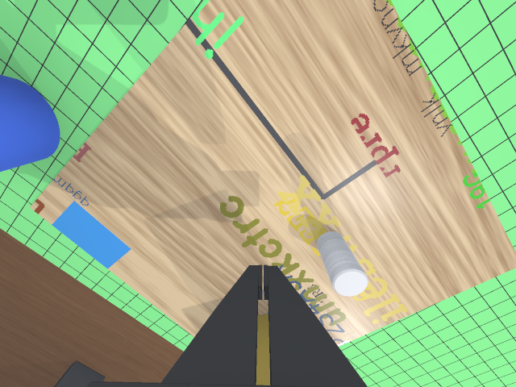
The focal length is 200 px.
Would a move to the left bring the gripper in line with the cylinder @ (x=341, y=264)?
no
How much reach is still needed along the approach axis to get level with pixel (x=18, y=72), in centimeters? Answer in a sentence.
Along where the gripper points, the separation between its tips and pixel (x=18, y=72) is 4.5 cm.
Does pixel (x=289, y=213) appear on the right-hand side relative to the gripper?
yes
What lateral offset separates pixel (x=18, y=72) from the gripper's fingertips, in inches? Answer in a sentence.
The horizontal offset in the image from the tool tip to pixel (x=18, y=72) is 5.8 in to the left.
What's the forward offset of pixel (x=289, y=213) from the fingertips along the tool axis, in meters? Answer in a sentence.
In the gripper's forward direction, the gap from the tips to pixel (x=289, y=213) measures 0.041 m.
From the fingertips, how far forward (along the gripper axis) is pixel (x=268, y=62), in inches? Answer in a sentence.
The approach depth from the fingertips to pixel (x=268, y=62) is about 1.6 in.
